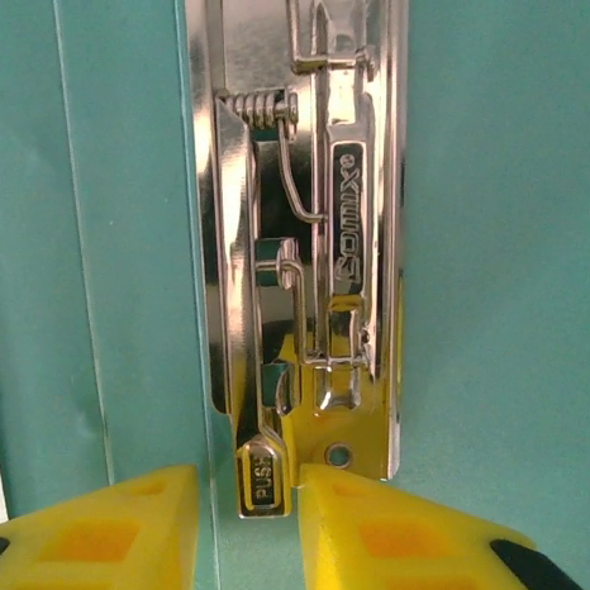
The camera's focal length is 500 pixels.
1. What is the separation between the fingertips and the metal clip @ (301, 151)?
2.4 in
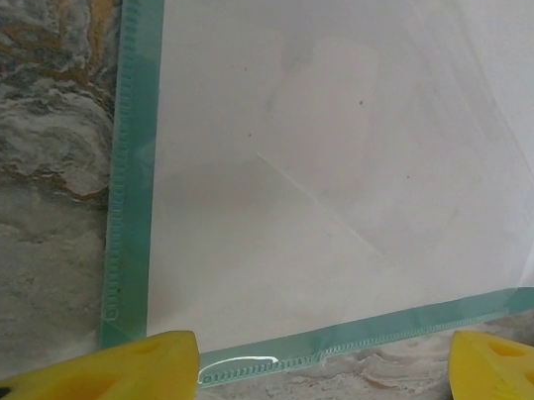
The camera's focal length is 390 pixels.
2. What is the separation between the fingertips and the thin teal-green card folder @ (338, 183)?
2.2 in
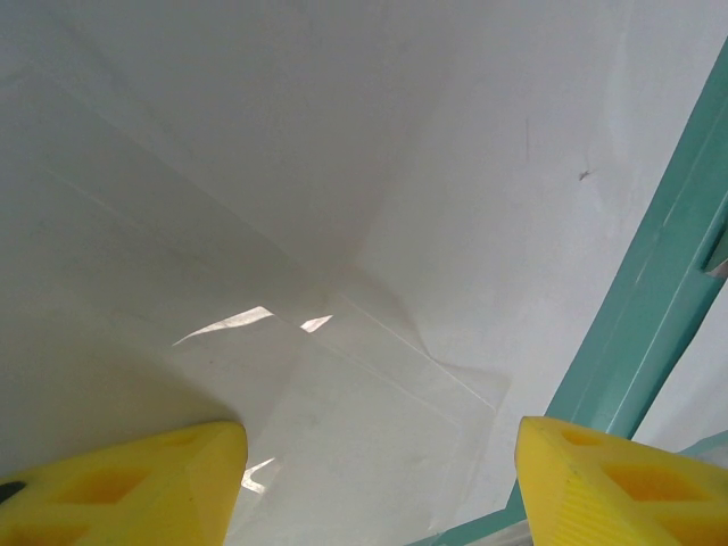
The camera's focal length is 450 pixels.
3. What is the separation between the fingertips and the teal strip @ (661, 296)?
4.3 in
